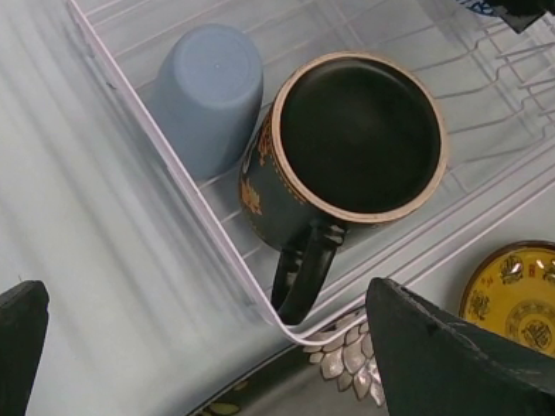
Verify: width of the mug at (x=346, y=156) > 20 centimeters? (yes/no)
No
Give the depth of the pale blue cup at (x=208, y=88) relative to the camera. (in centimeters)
Approximately 30.5 centimeters.
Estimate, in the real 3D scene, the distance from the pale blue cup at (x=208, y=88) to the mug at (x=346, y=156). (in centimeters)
approx 8.5 centimeters
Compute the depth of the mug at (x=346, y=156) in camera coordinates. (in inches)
The camera is 12.1 inches from the mug at (x=346, y=156).
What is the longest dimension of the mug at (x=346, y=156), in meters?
I make the mug at (x=346, y=156) about 0.143 meters.
